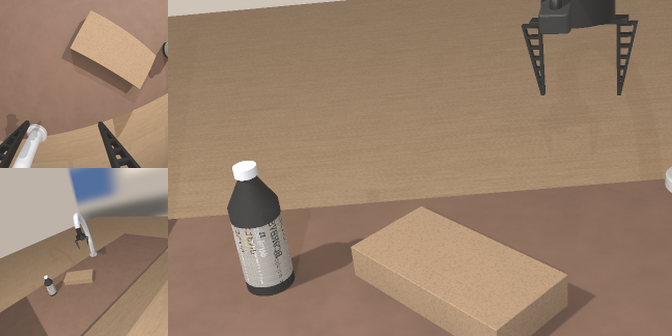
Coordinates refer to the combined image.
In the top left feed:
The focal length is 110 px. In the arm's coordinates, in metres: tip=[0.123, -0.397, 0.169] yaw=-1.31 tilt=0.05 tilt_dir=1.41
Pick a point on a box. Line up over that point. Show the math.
Box: at (113, 49)
Spot straight below the gripper: (71, 81)
Error right in the image ≈ 0.123 m
Error up in the image ≈ 0.107 m
Image right, in the arm's axes = (cos(yaw), sin(yaw)) = (cos(-1.31), sin(-1.31)) = (0.258, -0.966)
Image up, in the arm's axes = (-sin(yaw), cos(yaw)) = (0.966, 0.258)
Move = error right × image right + error up × image up = 0.123 × (0.258, -0.966) + 0.107 × (0.966, 0.258) = (0.135, -0.091) m
New position = tip + move = (0.123, -0.397) + (0.135, -0.091) = (0.258, -0.488) m
Distance to move = √(0.135² + (-0.091)²) = 0.163 m
Lined up already (within 0.02 m)? 0.163 ≥ 0.02, so no
